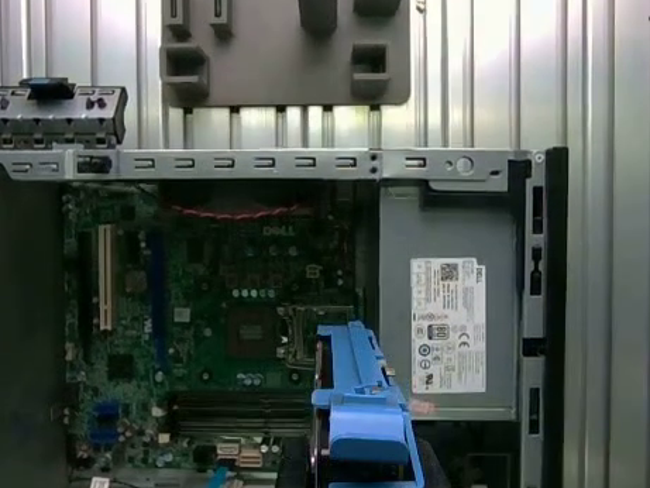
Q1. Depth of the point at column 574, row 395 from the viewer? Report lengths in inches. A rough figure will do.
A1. Around 19 in.

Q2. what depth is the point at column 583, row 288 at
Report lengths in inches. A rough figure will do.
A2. Around 19 in.

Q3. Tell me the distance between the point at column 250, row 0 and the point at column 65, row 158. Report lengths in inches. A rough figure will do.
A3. About 9 in.

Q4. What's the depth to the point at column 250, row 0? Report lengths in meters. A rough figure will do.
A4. About 0.46 m from the camera.

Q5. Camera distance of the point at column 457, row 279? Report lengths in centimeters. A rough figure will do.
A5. About 32 cm.

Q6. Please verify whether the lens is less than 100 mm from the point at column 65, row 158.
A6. No.

